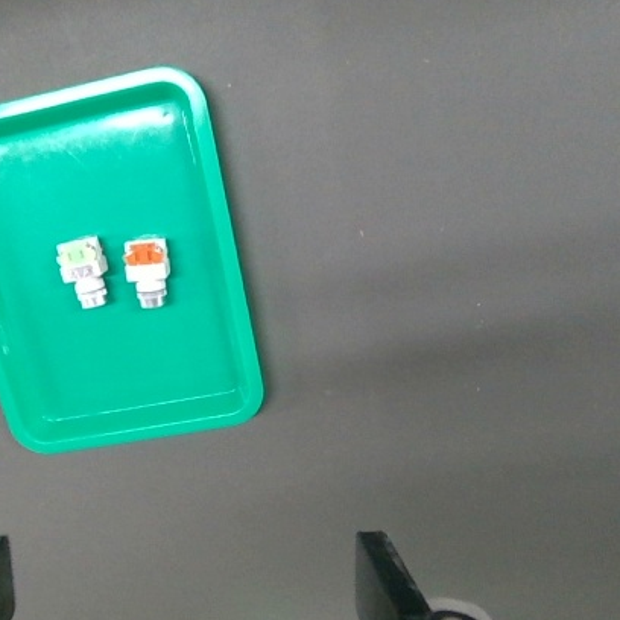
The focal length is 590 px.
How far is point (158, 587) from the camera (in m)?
0.69
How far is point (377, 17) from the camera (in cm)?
48.6
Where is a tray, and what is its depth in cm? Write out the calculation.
Pixel: (113, 160)
Edge pixels: (53, 92), (130, 439)
Apparent size = sqrt((130 - 53)^2 + (439 - 92)^2) = 355 px
Real size ≈ 33.1 cm
Depth = focal length * real size / apparent size = 590 * 33.1 / 355 = 55.0 cm
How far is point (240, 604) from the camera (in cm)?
69.0
